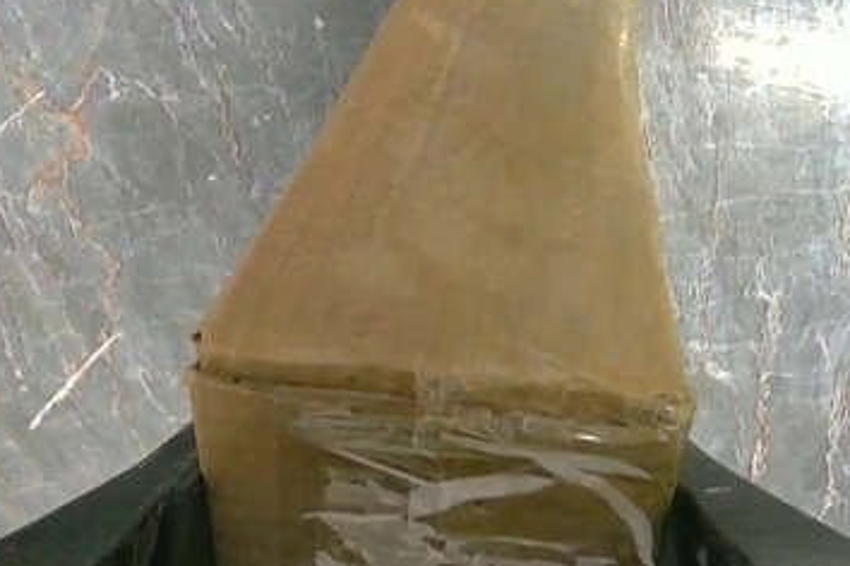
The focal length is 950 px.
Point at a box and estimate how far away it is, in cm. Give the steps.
Position in the image: (440, 394)
Edges: (198, 427), (682, 370)
Apparent size = √((682 − 198)² + (427 − 370)²) = 487 px
True size ≈ 5.0 cm
Depth = focal length × true size ÷ apparent size = 950 × 5.0 ÷ 487 = 9.8 cm
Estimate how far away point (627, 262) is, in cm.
10.9
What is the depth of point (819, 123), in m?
0.259
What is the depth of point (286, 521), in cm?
10.3
